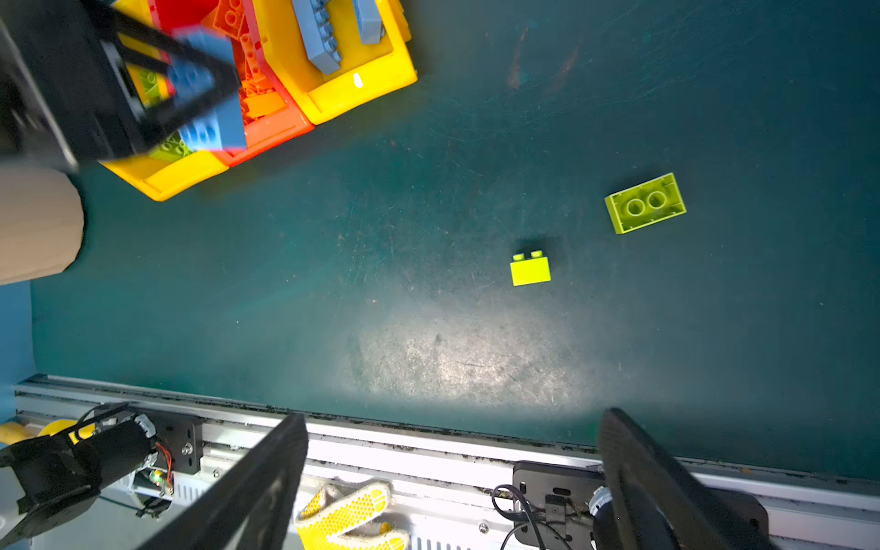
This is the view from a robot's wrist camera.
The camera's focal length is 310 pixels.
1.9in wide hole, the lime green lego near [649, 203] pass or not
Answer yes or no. yes
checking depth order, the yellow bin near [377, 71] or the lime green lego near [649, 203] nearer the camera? the lime green lego
